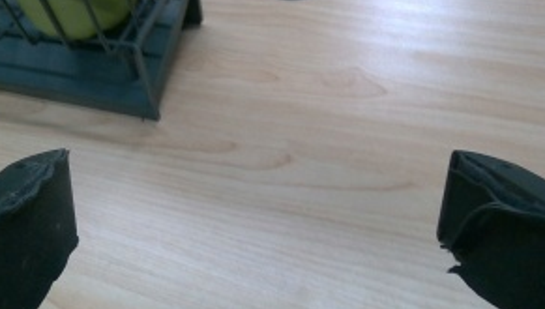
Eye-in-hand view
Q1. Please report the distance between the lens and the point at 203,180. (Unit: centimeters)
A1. 22.7

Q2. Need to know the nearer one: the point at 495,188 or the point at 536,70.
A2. point at 495,188

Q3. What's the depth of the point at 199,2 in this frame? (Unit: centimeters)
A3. 28.4

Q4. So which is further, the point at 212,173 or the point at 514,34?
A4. point at 514,34

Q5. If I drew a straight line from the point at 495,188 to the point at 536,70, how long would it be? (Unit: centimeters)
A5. 22.9

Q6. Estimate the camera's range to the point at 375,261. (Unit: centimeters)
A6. 20.4

